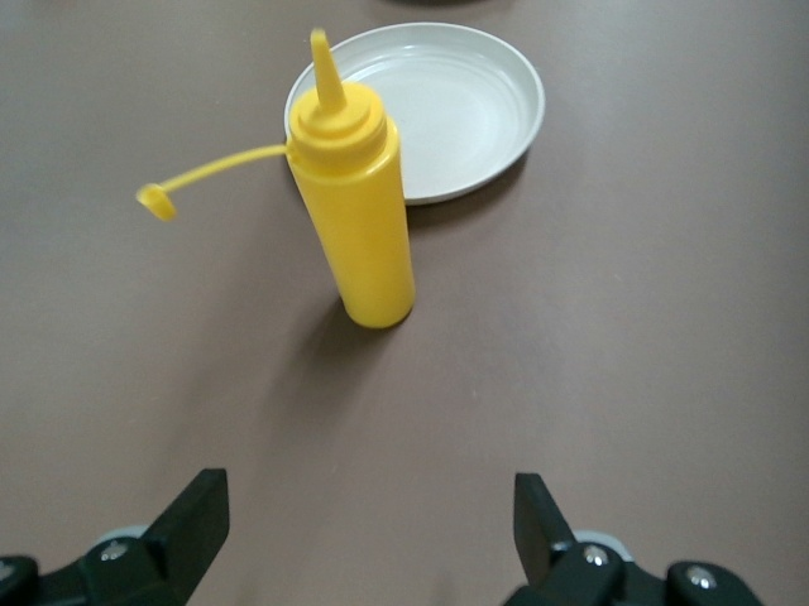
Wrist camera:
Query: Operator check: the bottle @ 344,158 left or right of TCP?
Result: left
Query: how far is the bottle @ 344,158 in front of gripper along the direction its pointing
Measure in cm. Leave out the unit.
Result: 3.6
